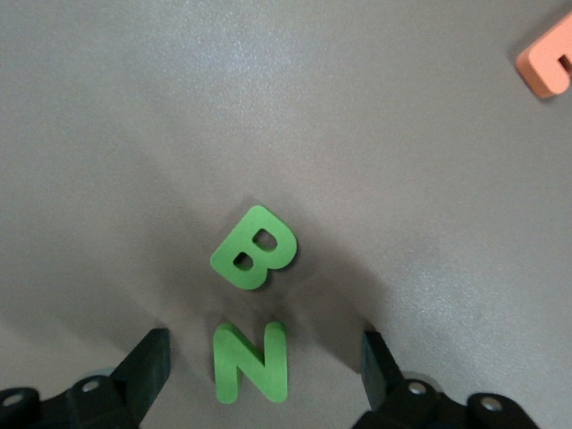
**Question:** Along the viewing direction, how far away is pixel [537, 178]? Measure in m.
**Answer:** 0.137 m

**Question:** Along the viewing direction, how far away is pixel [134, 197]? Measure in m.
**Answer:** 0.135 m

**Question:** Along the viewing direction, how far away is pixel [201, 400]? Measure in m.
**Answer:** 0.148 m

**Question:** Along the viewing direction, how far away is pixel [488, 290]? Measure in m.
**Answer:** 0.143 m

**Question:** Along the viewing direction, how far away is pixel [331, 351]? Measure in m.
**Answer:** 0.146 m

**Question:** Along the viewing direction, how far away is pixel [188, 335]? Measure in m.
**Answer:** 0.144 m

